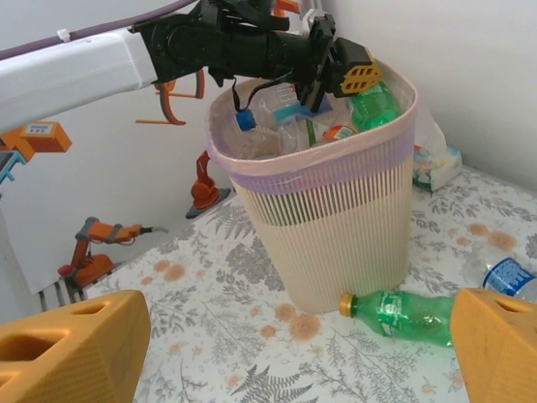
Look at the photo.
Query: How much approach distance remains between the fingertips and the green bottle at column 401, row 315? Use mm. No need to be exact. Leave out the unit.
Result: 284
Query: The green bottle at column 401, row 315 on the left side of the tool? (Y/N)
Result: N
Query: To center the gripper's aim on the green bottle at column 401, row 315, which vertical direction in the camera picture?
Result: down
